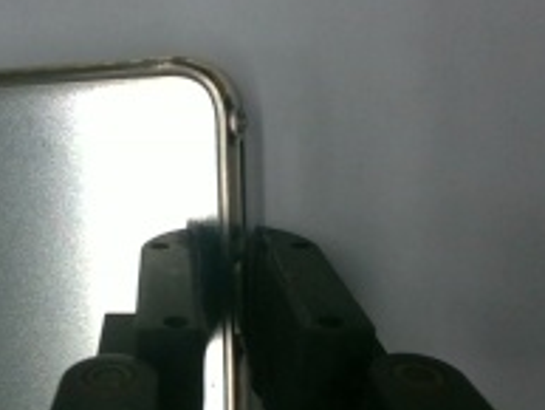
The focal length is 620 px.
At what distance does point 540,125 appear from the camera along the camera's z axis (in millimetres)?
105

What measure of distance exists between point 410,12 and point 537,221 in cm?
4.0

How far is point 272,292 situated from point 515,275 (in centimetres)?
4.7

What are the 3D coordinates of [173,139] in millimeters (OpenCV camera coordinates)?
(-17, -11, 101)

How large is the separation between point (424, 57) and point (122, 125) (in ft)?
0.171

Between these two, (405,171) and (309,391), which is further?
(405,171)

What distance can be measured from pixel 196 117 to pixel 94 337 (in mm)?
43

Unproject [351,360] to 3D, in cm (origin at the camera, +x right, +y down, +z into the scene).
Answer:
(0.9, 1.8, 7.1)

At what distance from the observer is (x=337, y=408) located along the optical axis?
7.2 cm

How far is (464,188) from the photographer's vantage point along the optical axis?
0.354ft

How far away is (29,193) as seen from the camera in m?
0.099

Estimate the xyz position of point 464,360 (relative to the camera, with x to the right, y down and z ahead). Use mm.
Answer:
(33, 27, 112)

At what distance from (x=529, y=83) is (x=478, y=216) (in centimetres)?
2.2

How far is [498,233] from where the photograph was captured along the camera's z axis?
108 mm

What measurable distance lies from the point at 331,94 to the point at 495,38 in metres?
0.026

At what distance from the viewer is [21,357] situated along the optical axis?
10.7 cm

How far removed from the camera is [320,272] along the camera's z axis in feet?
0.277

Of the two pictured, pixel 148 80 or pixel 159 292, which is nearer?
pixel 159 292

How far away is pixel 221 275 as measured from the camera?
98 millimetres

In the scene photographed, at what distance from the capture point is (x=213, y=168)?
10.1 centimetres
